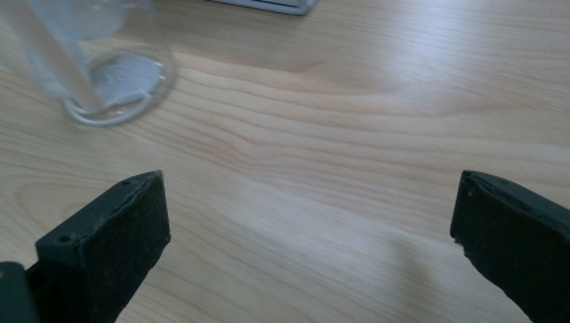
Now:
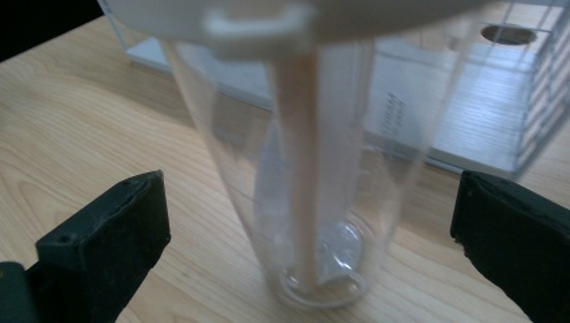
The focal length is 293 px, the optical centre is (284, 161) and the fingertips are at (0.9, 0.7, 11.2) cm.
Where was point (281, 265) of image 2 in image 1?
[62, 95]
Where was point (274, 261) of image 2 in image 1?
[51, 90]
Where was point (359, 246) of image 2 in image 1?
[159, 77]
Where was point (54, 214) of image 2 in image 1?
out of view
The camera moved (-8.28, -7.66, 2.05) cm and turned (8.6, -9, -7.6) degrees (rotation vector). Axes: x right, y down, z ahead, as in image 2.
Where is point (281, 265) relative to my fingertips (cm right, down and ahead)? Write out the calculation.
In image 1: (62, 95)
Lens distortion: small
Without the rotation = (62, 95) rotated by (-8.6, 9, 7.6) degrees = (138, 122)
Shift in x = 138 - 281 = -143 px
Pixels from centre = 138 - 284 = -146 px
Depth = (focal length * move right - pixels from centre * move ahead) / shift = (293 * (-8.28) - (-146) * 2.05) / (-143) = (-2426.04 - (-299.3)) / (-143) = -2126.74 / (-143) = 14.9 cm
Right of the camera = (x - centre x) * depth / focal length = (281 - 284) * 14.9 / 293 = -0.2 cm
Down from the camera = (y - centre y) * depth / focal length = (265 - 161) * 14.9 / 293 = 5.3 cm
From the fingertips = (right, down, depth) - fingertips = (-0.2, 5.3, 14.9) - (0.9, 0.7, 11.2) = (-1.1, 4.6, 3.7) cm
Between the fingers? no
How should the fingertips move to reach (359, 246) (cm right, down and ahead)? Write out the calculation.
In image 1: (159, 77)
Lens distortion: small
Without the rotation = (159, 77) rotated by (-8.6, 9, 7.6) degrees = (222, 114)
Shift in x = 222 - 359 = -137 px
Pixels from centre = 222 - 284 = -62 px
Depth = (focal length * move right - pixels from centre * move ahead) / shift = (293 * (-8.28) - (-62) * 2.05) / (-137) = (-2426.04 - (-127.1)) / (-137) = -2298.94 / (-137) = 16.8 cm
Right of the camera = (x - centre x) * depth / focal length = (359 - 284) * 16.8 / 293 = 4.3 cm
Down from the camera = (y - centre y) * depth / focal length = (246 - 161) * 16.8 / 293 = 4.9 cm
From the fingertips = (right, down, depth) - fingertips = (4.3, 4.9, 16.8) - (0.9, 0.7, 11.2) = (3.4, 4.2, 5.6) cm
Between the fingers? no
